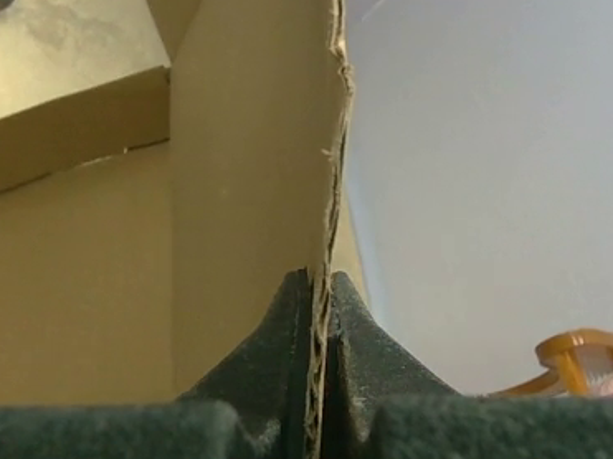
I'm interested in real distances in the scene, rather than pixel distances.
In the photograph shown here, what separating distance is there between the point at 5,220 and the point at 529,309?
0.471m

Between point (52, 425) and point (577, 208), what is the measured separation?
647 millimetres

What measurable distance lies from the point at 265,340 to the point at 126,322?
0.929 feet

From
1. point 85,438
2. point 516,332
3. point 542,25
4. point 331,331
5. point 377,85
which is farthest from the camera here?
point 377,85

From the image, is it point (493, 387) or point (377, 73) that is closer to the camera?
point (493, 387)

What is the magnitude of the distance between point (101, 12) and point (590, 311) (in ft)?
2.022

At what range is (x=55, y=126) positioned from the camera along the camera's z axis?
41.1cm

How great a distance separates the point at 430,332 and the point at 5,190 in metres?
0.461

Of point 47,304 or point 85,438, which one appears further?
point 47,304

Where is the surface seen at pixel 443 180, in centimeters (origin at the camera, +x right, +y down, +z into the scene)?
(16.2, -5.8, 76.4)

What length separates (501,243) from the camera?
679 millimetres

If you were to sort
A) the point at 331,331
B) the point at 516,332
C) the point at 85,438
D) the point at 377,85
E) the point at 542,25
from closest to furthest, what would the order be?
the point at 85,438 → the point at 331,331 → the point at 516,332 → the point at 542,25 → the point at 377,85

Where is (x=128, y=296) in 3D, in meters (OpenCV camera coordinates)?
(-0.103, 0.038, 0.376)

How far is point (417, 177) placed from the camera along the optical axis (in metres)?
0.801

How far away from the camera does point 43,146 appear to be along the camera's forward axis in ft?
1.386

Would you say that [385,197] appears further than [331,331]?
Yes

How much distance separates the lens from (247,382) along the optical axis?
0.283 ft

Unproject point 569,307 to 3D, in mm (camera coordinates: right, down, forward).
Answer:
(245, 73, 599)

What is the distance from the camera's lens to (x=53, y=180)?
43.9cm

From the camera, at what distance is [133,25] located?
771 mm

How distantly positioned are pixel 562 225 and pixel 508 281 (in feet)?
0.259

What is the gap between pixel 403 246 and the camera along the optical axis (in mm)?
787

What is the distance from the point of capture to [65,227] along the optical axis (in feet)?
1.367
